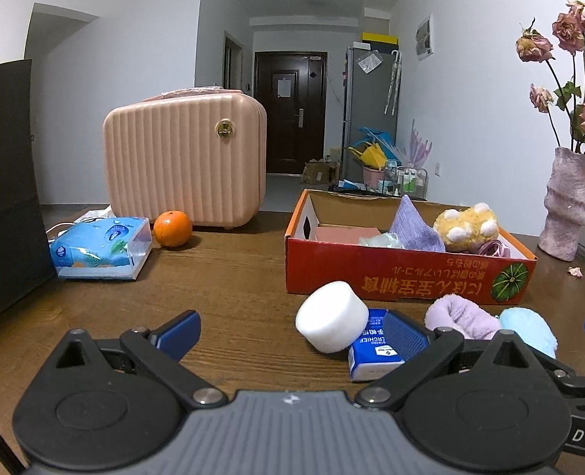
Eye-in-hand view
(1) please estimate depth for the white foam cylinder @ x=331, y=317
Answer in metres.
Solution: ~0.217 metres
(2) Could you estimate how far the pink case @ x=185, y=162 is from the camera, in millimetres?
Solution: ~442 millimetres
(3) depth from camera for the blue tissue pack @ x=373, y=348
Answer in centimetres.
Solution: ~21.1 centimetres
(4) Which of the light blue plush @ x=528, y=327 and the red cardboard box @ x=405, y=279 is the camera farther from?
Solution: The red cardboard box
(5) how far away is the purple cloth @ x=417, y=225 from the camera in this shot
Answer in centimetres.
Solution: ~34.3 centimetres
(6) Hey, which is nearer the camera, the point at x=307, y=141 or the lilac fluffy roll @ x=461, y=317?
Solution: The lilac fluffy roll @ x=461, y=317
